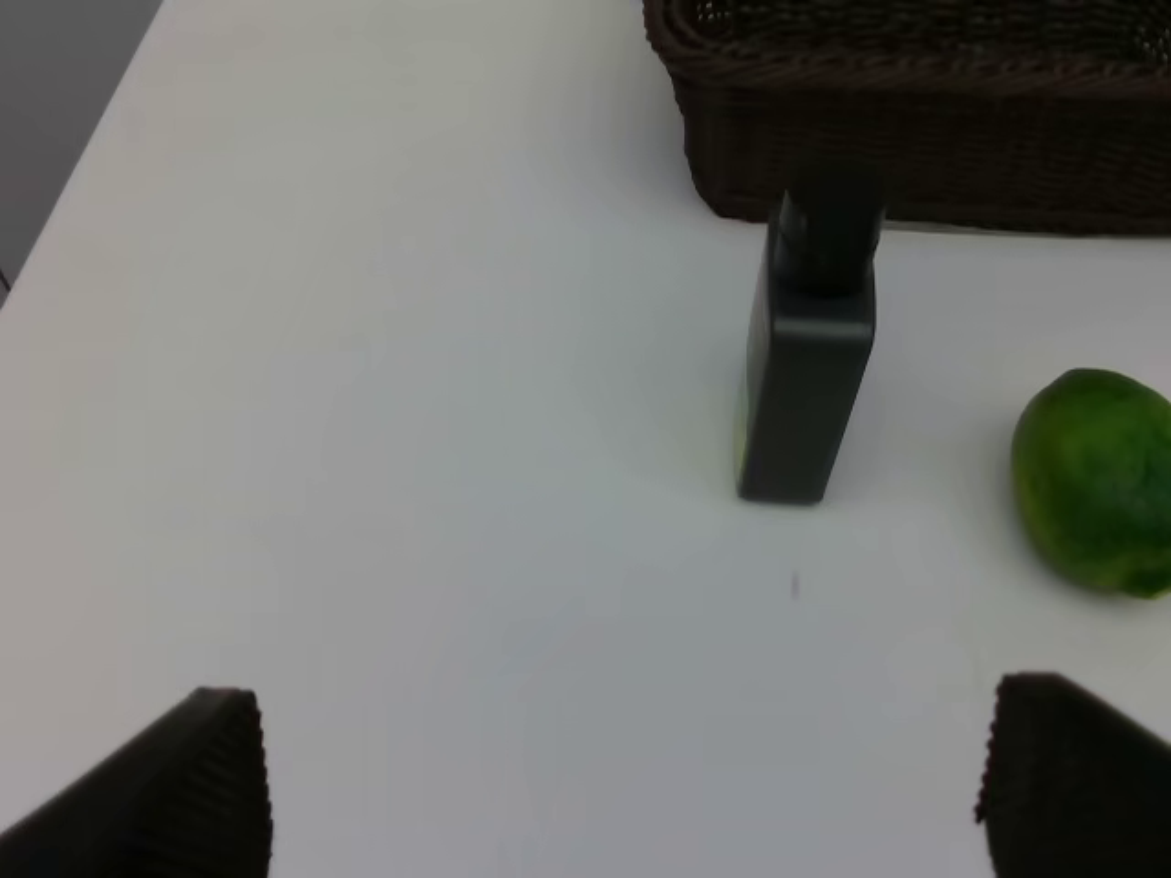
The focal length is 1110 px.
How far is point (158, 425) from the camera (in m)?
0.45
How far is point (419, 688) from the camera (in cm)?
38.6
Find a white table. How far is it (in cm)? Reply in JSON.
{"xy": [368, 366], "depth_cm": 46.7}
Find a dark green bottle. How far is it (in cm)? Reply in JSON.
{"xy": [805, 375], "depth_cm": 36.1}
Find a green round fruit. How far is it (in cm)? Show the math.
Pixel: (1096, 480)
Endpoints: (1090, 368), (1090, 589)
Apparent size = 589 - 368 = 221 px
True size: about 8.1 cm
Depth = focal length * true size / apparent size = 1110 * 8.1 / 221 = 40.7 cm
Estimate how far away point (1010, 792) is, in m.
0.12
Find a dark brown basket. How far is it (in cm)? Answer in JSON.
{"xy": [952, 128], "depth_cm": 46.2}
